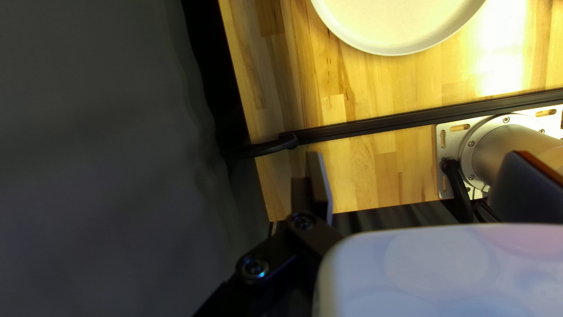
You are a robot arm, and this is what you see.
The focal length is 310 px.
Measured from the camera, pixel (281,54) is 17.8 inches away.
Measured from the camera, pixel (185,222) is 18.1 inches away.
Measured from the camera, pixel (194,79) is 22.0 inches away.
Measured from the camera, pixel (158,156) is 16.6 inches away.
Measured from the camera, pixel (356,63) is 17.7 inches away.
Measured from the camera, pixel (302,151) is 19.7 inches away.
